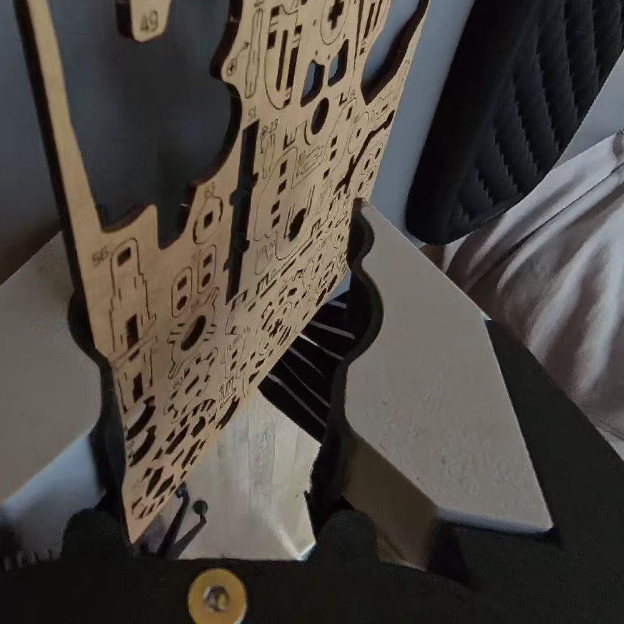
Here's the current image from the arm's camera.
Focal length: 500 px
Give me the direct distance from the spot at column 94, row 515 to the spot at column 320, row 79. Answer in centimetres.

10.8 cm

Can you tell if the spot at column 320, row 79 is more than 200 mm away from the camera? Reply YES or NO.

NO

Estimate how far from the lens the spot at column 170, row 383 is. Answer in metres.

0.130 m from the camera.

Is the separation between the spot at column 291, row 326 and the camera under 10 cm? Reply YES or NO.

NO

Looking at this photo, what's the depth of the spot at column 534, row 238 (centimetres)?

I'd estimate 50.1 cm.

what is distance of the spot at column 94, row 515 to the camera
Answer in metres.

Roughly 0.061 m from the viewpoint.

